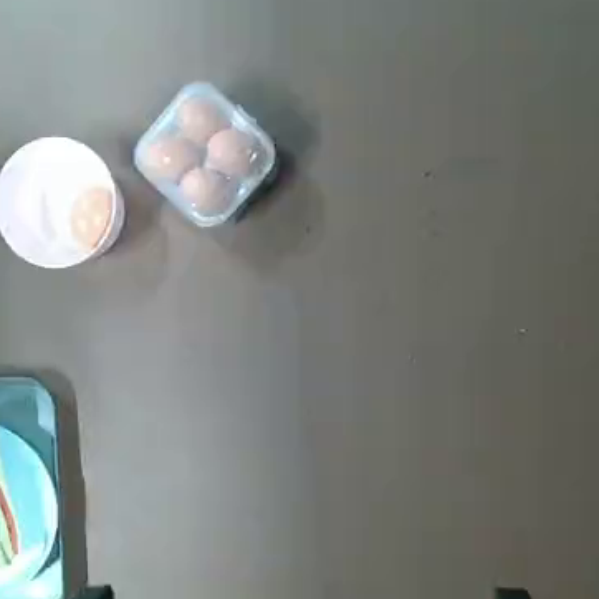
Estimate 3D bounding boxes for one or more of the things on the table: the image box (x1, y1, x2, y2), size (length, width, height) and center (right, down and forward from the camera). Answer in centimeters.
clear plastic egg carton: [134, 83, 276, 227], [10.1, 10.0, 5.8], [-7.9, -12.5, 60.6] cm

